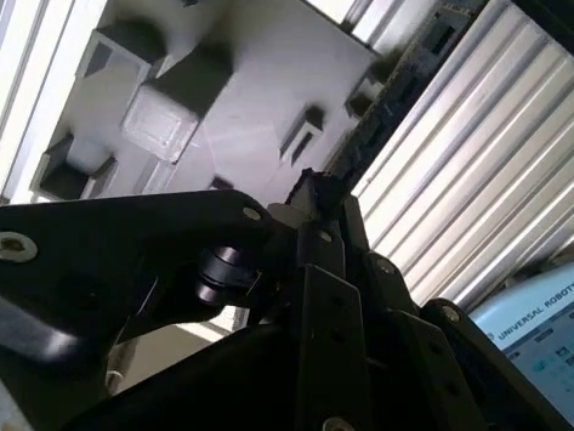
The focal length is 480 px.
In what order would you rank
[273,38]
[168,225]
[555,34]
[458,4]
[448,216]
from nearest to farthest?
[168,225], [458,4], [555,34], [273,38], [448,216]

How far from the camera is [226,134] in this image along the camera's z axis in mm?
354

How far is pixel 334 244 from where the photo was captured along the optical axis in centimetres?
11.8

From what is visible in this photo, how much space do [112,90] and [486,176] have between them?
11.24 inches

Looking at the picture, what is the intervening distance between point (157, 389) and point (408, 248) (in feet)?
1.175

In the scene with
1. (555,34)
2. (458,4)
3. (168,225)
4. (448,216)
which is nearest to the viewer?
(168,225)

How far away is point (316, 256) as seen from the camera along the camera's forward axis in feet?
0.358

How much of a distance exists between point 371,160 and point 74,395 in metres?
0.106

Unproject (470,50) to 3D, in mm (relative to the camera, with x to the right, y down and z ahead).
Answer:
(127, -114, 327)

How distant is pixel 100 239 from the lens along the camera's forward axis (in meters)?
0.081

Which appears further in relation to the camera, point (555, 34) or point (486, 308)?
point (486, 308)

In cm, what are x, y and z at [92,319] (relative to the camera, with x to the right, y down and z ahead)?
(-2.7, 1.4, 6.7)

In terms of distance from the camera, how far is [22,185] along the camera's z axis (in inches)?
15.36

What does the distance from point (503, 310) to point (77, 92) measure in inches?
14.59

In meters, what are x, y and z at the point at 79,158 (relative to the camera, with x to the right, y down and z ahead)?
(-0.155, -0.043, 0.368)

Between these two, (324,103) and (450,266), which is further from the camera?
(450,266)

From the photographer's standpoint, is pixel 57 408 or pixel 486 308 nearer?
pixel 57 408

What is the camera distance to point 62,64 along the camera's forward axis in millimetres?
344

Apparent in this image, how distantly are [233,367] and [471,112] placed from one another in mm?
323

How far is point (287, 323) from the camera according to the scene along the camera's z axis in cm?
8.9

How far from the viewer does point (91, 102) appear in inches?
13.68

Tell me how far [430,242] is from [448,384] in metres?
0.334

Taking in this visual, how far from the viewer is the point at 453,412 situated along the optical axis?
7.3cm
